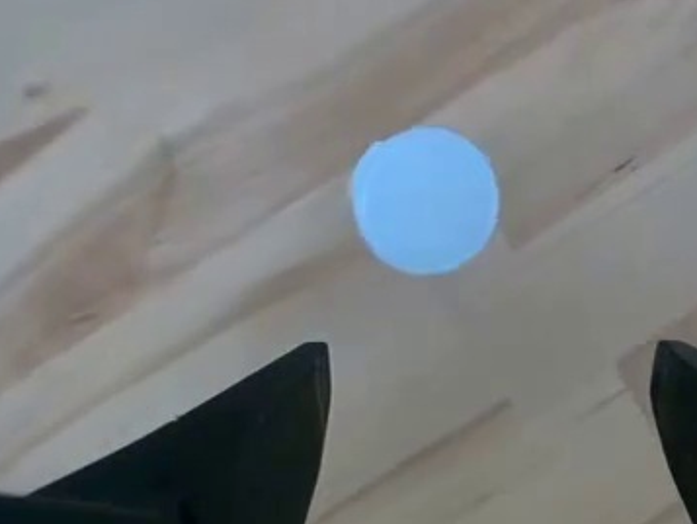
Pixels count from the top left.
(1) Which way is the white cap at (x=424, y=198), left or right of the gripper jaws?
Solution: Aligning the TCP with the white cap at (x=424, y=198) requires a shift to the left.
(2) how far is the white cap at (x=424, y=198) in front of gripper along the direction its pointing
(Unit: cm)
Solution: The axial distance from the jaws to the white cap at (x=424, y=198) is 1.4 cm.
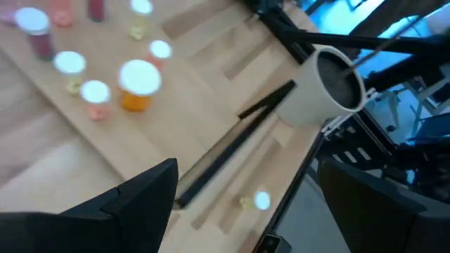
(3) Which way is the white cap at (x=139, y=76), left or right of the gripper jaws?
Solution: Aligning the TCP with the white cap at (x=139, y=76) requires a shift to the left.
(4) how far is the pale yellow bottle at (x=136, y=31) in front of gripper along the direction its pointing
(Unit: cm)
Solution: The axial distance from the jaws to the pale yellow bottle at (x=136, y=31) is 26.8 cm.
